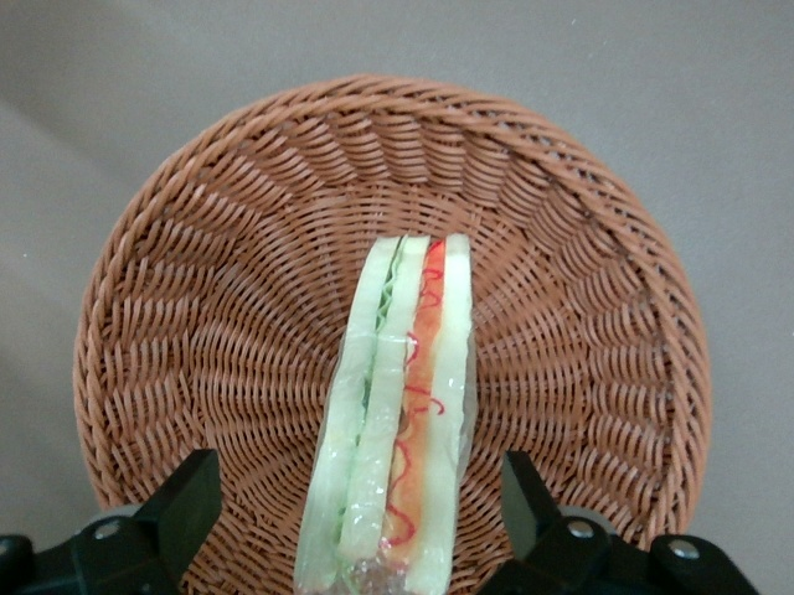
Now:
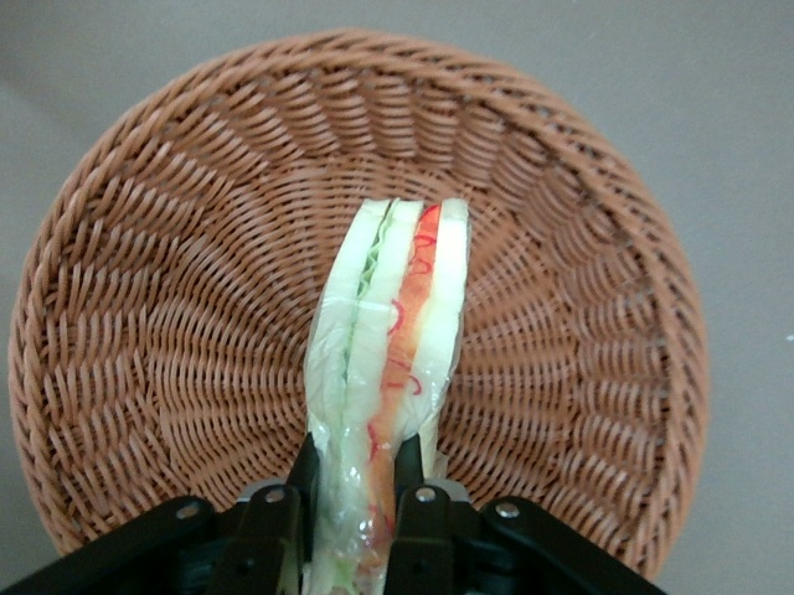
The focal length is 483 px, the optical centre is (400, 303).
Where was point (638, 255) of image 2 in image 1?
[639, 269]
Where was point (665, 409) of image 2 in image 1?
[671, 410]
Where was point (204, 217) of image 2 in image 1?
[236, 247]
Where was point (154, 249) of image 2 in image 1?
[193, 279]
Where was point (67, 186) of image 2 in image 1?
[116, 230]
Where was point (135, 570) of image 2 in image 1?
on the gripper
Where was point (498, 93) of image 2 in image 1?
[501, 126]
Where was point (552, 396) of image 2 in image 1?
[566, 398]
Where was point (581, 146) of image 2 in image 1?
[581, 171]
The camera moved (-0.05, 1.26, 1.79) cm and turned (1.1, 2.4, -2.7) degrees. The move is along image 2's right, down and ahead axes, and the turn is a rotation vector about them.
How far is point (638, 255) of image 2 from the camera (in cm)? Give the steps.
In image 1: (639, 269)
Lens distortion: small
Corrected for the turn = (639, 269) rotated by (-1.1, -2.4, 2.7) degrees = (615, 289)
Disparity in y = 289 − 255 = 34 px
Pixels from centre = 289 − 303 = -14 px
Depth = (focal length × move down − pixels from centre × move ahead) ÷ disparity = (483 × 1.26 − (-14) × 1.79) ÷ 34 = (608.58 − (-25.06)) ÷ 34 = 633.64 ÷ 34 = 18.6 cm
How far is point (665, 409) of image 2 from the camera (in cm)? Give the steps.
In image 1: (671, 410)
Lens distortion: small
Corrected for the turn = (671, 410) rotated by (-1.1, -2.4, 2.7) degrees = (641, 429)
Disparity in x = 641 − 665 = -24 px
Pixels from centre = 641 − 400 = 241 px
Depth = (focal length × move right − pixels from centre × move ahead) ÷ disparity = (483 × (-0.05) − 241 × 1.79) ÷ (-24) = (-24.15 − 431.39) ÷ (-24) = -455.54 ÷ (-24) = 19.0 cm
